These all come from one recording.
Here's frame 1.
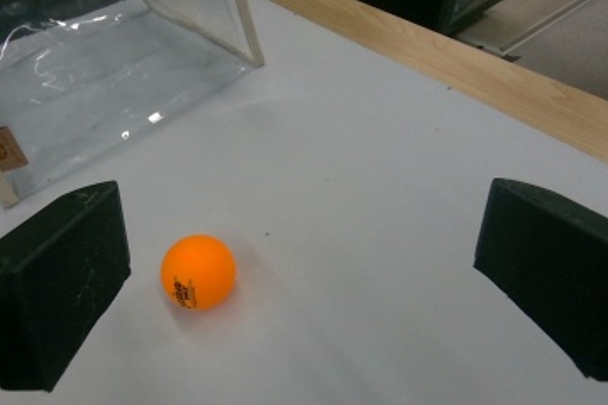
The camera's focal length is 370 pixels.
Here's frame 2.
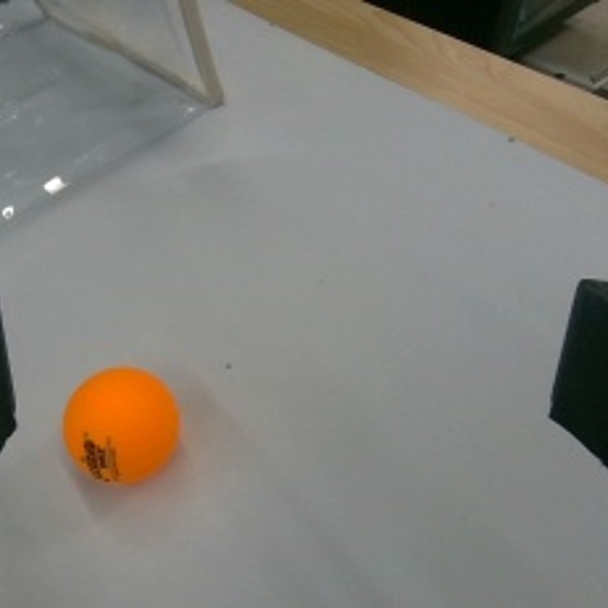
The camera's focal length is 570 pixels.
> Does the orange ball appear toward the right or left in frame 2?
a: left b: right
a
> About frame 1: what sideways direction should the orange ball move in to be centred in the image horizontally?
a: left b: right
b
